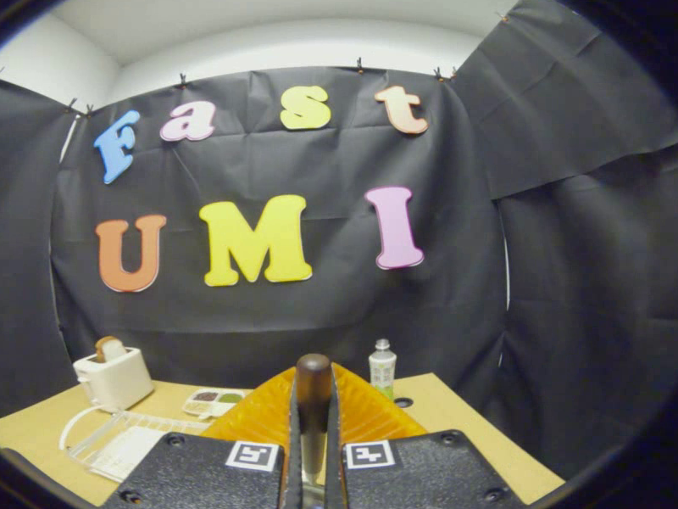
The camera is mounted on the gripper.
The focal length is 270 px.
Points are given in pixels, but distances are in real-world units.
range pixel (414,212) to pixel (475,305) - 432mm
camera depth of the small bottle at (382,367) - 530mm
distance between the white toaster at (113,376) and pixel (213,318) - 395mm
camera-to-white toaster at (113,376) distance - 407mm
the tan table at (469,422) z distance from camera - 409mm
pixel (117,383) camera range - 412mm
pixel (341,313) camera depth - 815mm
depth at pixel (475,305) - 862mm
